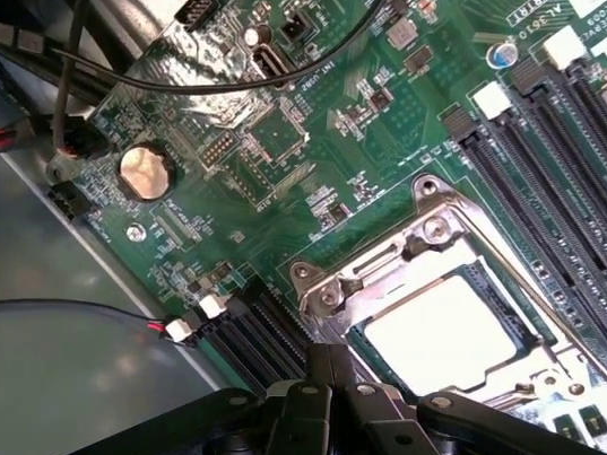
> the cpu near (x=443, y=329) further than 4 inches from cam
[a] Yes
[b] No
a
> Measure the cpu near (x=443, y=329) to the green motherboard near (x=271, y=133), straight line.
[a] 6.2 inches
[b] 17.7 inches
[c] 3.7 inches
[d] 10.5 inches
c
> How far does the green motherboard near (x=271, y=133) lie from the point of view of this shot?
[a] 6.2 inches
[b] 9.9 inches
a
